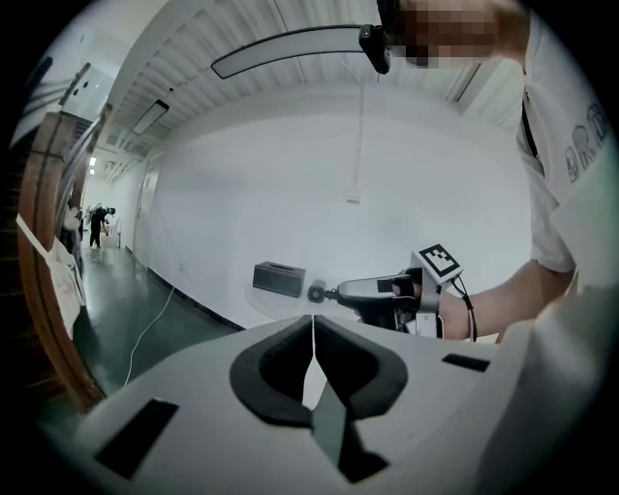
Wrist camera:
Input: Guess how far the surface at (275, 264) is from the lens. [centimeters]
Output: 65.2 cm, roughly.
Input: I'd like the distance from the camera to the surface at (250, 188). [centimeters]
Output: I'd say 115.8 cm.
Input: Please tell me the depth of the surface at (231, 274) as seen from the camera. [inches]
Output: Roughly 48.0 in.
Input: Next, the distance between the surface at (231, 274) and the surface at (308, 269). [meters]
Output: About 0.727 m, straight-line.
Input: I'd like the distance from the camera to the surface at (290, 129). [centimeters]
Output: It's about 106.5 cm away.
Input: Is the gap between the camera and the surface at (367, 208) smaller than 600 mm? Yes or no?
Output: no
